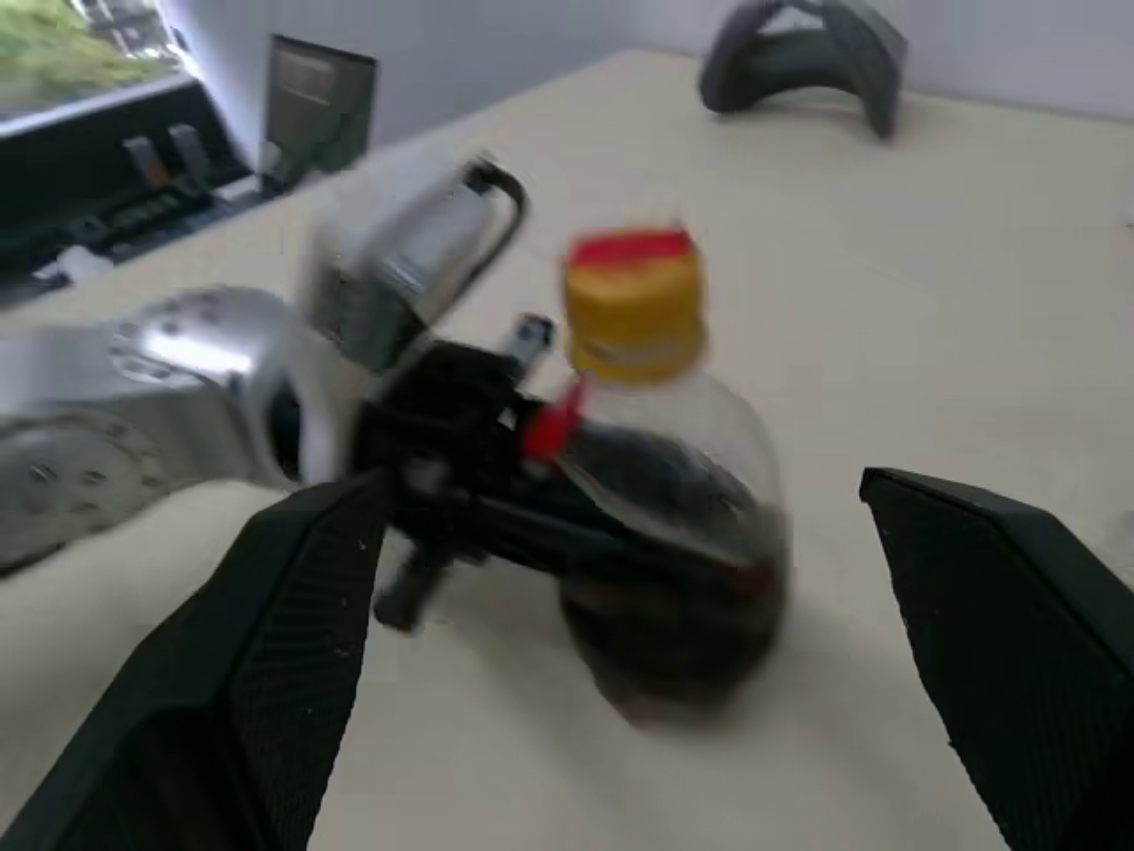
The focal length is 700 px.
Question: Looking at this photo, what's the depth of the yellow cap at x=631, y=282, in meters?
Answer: Its depth is about 0.14 m.

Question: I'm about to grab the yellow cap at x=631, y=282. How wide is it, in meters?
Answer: That'd be about 0.03 m.

